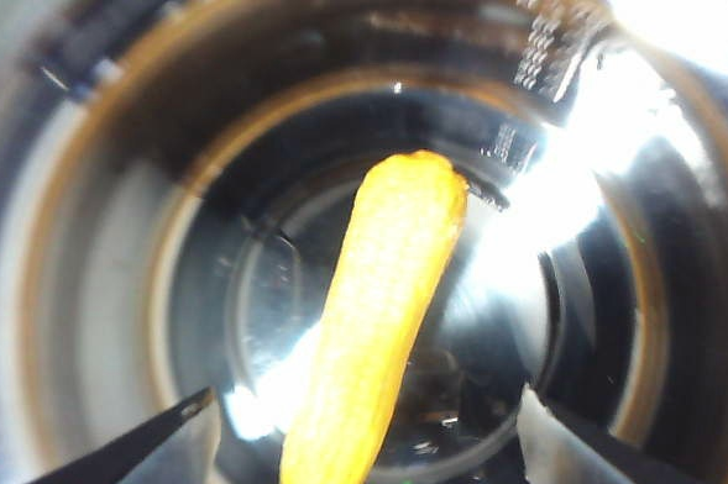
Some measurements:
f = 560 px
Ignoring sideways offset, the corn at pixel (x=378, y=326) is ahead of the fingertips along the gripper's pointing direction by 0.05 m.
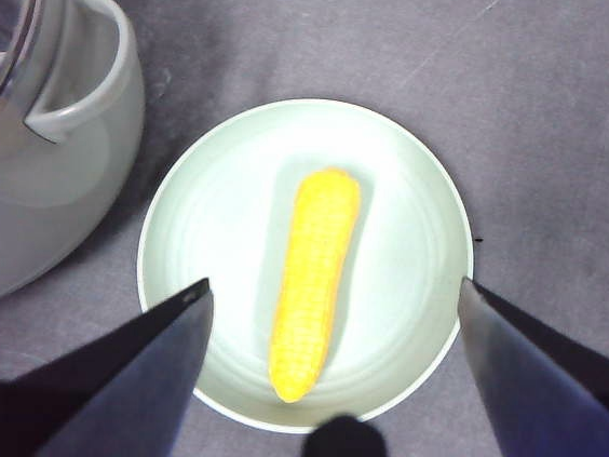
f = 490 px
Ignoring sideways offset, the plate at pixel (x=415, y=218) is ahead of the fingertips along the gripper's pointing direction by 0.18 m.
